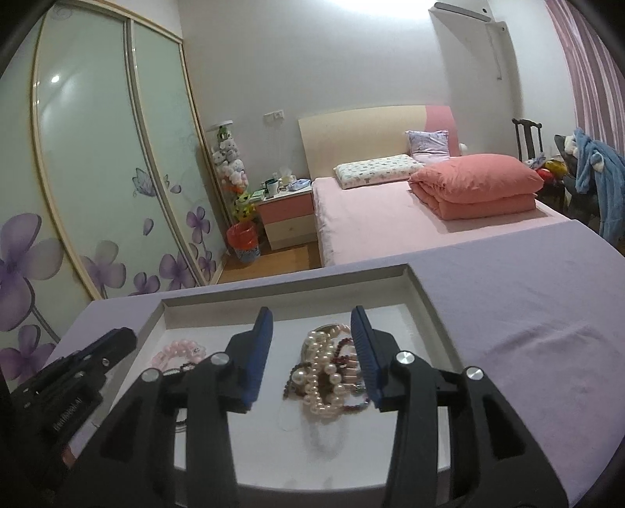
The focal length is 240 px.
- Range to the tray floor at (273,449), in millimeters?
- 132 millimeters
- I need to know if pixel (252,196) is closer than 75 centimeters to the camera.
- no
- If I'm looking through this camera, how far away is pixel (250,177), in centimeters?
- 205.4 centimeters
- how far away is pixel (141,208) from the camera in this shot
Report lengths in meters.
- 1.072 meters
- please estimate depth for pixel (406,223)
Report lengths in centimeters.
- 104.7 centimeters
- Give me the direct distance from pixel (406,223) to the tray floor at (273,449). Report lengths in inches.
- 42.0 inches
